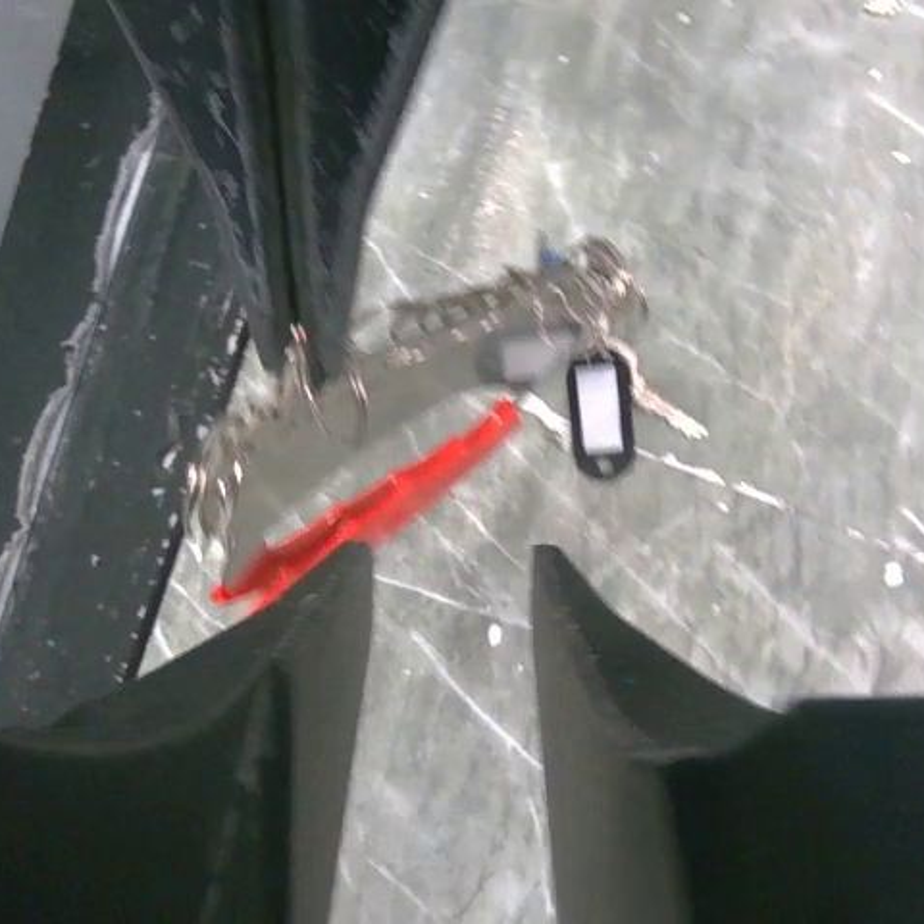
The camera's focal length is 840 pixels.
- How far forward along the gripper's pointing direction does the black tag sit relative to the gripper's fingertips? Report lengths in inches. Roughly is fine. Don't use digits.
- five inches
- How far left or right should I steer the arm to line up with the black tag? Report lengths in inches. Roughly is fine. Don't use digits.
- right by two inches
